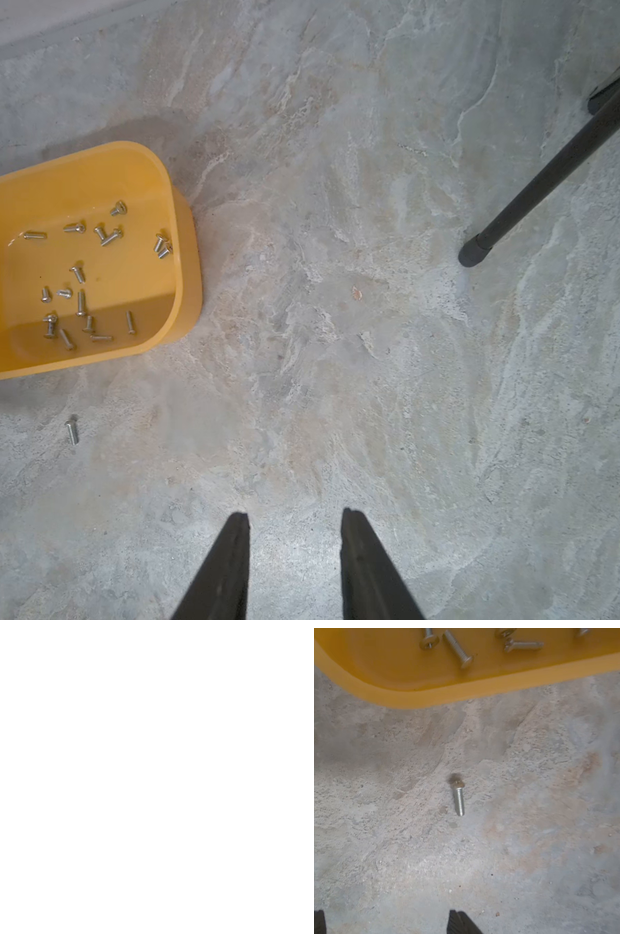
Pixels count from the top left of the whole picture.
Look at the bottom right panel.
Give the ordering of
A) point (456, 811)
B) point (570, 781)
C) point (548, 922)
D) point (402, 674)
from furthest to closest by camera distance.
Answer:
point (548, 922) → point (570, 781) → point (456, 811) → point (402, 674)

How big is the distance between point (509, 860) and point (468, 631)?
14.8 centimetres

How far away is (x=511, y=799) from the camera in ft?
0.589

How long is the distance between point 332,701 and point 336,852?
101 millimetres

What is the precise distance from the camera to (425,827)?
16.6cm

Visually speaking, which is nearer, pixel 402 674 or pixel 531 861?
pixel 402 674

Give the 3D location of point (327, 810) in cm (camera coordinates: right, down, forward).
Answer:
(-9.6, 2.0, 14.2)

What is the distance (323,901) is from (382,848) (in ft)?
0.207

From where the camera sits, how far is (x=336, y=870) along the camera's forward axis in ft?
0.500

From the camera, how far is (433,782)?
161 millimetres

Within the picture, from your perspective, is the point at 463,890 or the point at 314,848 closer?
the point at 314,848

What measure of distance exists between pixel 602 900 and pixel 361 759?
21.0cm

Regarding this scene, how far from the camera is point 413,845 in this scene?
166 mm

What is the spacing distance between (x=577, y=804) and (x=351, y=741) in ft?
0.533

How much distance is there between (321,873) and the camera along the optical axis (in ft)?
0.489

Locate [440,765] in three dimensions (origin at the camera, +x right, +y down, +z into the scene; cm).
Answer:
(-1.9, -1.0, 16.0)

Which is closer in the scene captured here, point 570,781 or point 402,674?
point 402,674

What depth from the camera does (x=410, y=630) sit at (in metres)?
0.135

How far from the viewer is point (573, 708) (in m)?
0.178

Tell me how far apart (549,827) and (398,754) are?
0.391ft

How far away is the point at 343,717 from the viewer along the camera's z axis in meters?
0.135

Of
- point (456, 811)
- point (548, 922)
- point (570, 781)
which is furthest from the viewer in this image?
point (548, 922)

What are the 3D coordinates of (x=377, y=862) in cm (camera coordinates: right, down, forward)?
(-6.5, 5.7, 16.0)
